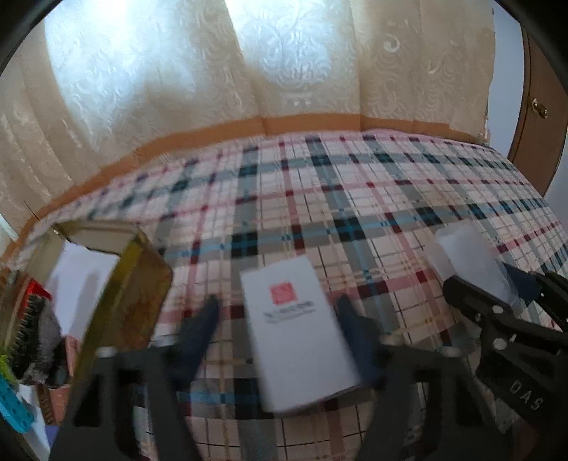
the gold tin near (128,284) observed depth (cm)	10.3
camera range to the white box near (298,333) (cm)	9.3
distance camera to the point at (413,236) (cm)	15.2
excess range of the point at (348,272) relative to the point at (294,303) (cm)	3.6
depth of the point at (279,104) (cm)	25.3
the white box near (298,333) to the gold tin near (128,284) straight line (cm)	9.9
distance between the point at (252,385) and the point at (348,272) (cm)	9.3
